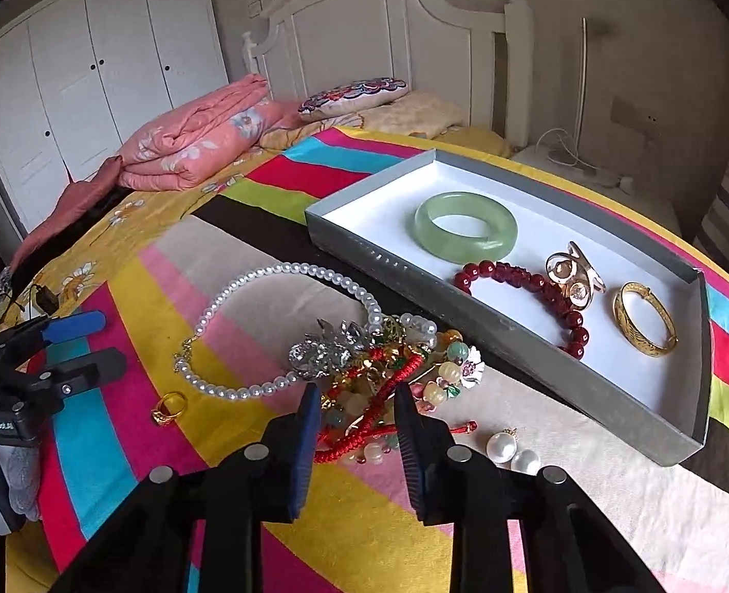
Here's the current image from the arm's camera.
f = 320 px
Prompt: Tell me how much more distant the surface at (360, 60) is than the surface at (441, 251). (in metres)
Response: 0.824

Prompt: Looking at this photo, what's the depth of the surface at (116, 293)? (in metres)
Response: 0.245

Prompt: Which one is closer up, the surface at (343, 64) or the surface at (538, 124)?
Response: surface at (538, 124)

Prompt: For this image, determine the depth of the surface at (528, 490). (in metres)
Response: 0.063

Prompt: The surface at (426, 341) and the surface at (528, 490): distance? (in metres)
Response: 0.089

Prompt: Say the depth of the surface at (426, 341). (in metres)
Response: 0.146

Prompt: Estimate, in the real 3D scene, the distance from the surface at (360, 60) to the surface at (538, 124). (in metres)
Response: 0.734

